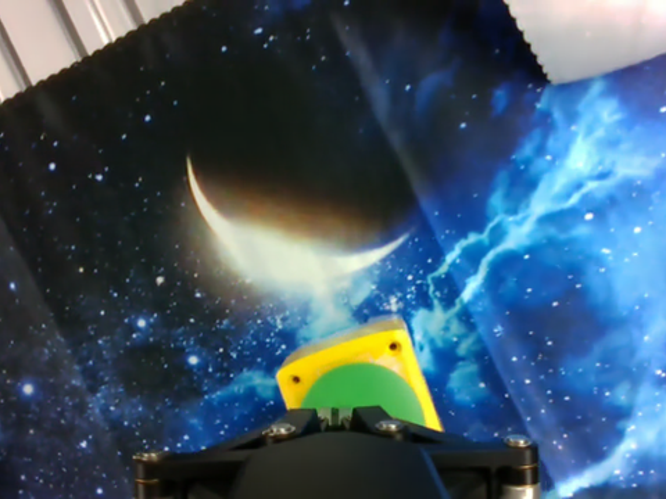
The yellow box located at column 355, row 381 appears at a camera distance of 11.5 inches.
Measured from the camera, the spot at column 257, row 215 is 14.9 inches away.
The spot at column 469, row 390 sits 14.6 inches from the camera.
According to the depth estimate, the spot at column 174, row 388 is 15.1 inches from the camera.
